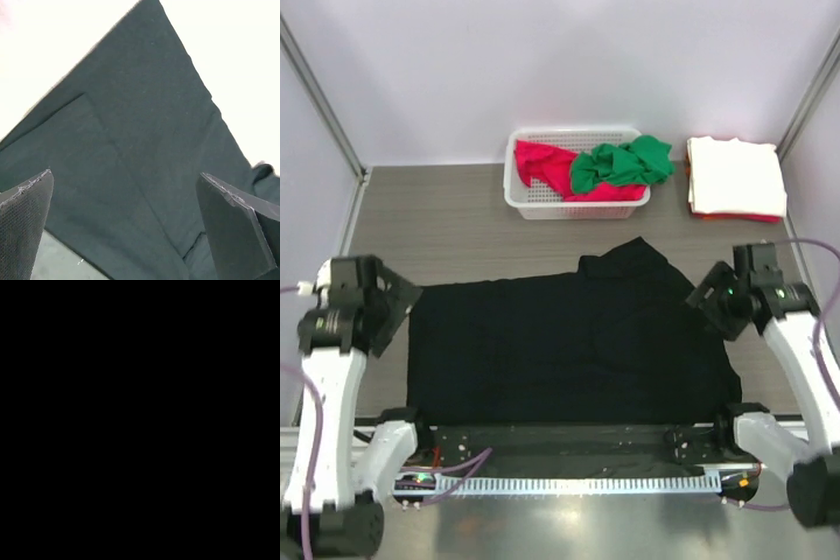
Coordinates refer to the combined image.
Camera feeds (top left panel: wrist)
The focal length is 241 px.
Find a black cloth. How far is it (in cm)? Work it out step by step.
Position in the image: (137, 141)
Edges: (75, 251), (217, 108)
Size in pixels = √((217 − 75)² + (251 − 108)²) = 202 px
Physical size ≈ 33.8 cm
Depth = focal length × physical size / size in pixels = 241 × 33.8 / 202 = 40.3 cm
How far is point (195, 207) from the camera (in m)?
0.468
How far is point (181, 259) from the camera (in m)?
0.493
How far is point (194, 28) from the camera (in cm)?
36.0
